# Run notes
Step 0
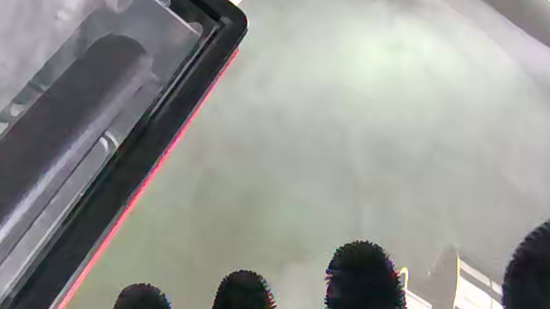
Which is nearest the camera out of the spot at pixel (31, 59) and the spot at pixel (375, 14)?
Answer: The spot at pixel (31, 59)
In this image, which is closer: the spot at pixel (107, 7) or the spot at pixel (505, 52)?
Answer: The spot at pixel (107, 7)
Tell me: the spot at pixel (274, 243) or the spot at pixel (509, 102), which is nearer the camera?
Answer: The spot at pixel (274, 243)
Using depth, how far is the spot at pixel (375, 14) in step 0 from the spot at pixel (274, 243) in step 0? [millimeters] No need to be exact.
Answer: 565 millimeters
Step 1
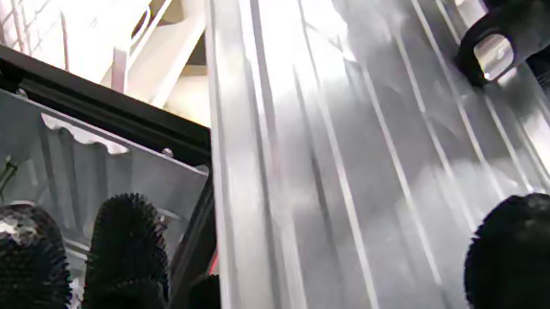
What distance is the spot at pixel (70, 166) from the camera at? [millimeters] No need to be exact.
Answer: 335 millimeters
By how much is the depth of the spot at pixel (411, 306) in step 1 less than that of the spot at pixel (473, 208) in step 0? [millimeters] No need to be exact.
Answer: 848 millimeters
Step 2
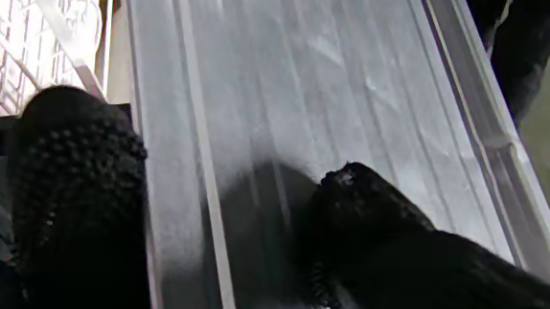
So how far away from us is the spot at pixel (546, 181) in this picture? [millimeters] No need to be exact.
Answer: 710 millimeters
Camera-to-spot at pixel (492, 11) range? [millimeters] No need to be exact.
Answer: 247 millimeters
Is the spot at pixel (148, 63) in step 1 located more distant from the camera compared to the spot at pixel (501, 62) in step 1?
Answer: Yes
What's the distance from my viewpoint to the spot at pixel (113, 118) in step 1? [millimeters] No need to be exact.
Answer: 298 millimeters
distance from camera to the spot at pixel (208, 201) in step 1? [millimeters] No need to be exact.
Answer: 279 millimeters
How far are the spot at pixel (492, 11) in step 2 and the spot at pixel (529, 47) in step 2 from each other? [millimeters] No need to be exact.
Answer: 31 millimeters
